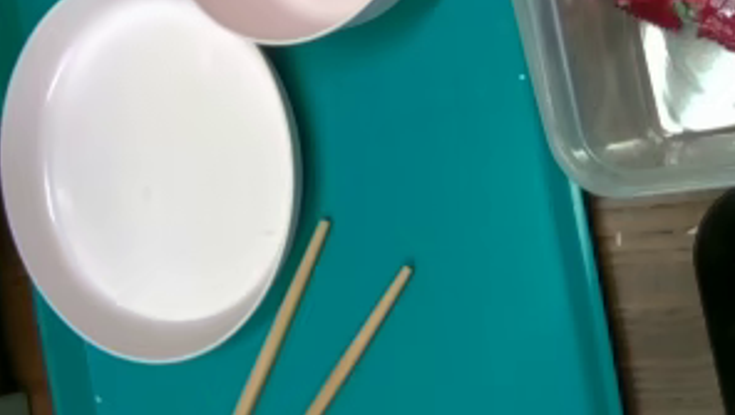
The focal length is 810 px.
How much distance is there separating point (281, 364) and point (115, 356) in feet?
0.353

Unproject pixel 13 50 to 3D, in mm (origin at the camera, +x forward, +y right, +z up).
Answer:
(450, -191, 85)

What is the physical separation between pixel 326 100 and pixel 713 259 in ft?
0.575

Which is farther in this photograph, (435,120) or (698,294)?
(435,120)

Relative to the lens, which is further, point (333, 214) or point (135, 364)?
point (135, 364)

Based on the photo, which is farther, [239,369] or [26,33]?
[26,33]

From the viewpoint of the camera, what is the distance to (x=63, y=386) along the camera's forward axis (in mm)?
444

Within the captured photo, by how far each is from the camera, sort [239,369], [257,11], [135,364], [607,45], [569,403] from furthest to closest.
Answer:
[135,364]
[239,369]
[257,11]
[569,403]
[607,45]

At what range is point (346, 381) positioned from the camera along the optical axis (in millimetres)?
367

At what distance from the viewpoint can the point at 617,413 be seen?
301 millimetres

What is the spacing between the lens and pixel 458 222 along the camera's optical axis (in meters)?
0.334

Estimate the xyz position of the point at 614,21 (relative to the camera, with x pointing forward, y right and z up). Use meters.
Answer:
(0.288, 0.091, 0.068)

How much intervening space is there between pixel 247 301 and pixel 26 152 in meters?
0.152

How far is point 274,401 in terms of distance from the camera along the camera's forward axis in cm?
38.8

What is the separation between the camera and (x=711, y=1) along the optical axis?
0.847ft

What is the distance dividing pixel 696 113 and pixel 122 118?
276 mm

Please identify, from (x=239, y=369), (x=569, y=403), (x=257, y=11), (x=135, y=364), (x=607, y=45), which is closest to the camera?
(x=607, y=45)

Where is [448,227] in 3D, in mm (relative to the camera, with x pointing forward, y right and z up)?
(336, 34, -8)

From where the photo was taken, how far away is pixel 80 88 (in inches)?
16.68

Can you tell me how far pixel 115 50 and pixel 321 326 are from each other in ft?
0.568

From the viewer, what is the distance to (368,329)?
0.355m

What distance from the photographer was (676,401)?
0.296 metres

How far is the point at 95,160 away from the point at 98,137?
1.2cm
